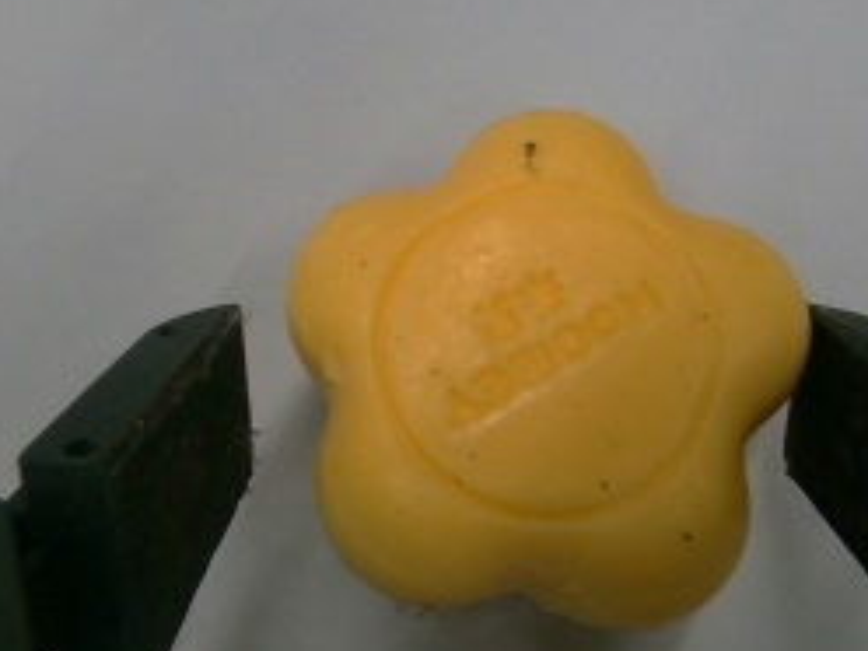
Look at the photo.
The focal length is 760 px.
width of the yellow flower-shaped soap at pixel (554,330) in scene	2 inches.
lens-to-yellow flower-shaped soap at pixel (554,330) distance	3 inches.
